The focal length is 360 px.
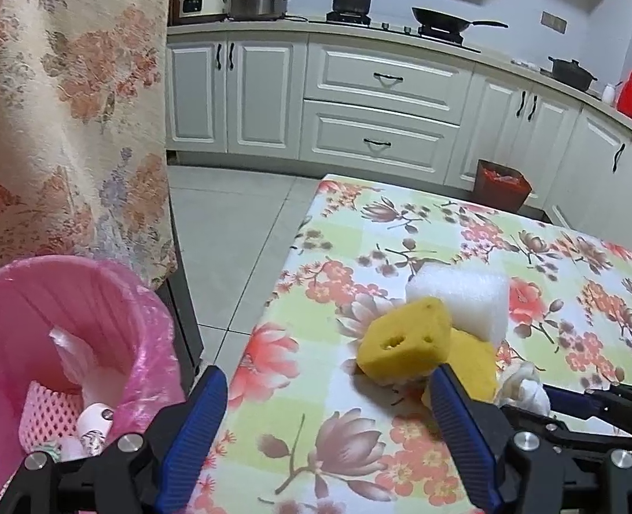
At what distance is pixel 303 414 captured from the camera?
227 mm

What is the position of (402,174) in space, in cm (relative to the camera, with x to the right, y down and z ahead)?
(41.7, -40.6, 167.1)

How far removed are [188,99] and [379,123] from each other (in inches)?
37.31

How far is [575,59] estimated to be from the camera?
148.7 centimetres

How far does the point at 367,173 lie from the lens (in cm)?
170.9

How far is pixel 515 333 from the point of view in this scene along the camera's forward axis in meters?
0.294

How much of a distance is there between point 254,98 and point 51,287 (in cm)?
153.7

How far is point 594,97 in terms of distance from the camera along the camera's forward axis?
1.132 m

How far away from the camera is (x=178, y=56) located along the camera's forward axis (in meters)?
1.452

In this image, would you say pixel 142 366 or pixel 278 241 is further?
pixel 278 241

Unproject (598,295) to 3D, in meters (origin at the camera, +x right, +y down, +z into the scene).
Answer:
(0.357, 0.042, 0.347)

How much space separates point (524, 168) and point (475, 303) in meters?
1.625

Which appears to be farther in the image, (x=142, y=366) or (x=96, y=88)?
(x=96, y=88)

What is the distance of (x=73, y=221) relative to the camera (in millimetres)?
303

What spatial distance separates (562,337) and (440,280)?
6.19 inches

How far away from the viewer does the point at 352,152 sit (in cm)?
165.2

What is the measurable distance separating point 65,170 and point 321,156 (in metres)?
1.487

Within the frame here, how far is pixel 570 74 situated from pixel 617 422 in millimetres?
1828

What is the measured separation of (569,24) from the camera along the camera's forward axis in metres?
1.372

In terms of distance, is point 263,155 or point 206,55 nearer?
point 206,55

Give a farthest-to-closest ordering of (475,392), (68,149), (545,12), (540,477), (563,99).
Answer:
(545,12) > (563,99) > (68,149) > (475,392) > (540,477)

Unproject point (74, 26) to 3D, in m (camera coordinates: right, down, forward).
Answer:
(-0.256, -0.249, 0.254)

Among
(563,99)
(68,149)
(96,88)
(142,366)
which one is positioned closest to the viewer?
(142,366)
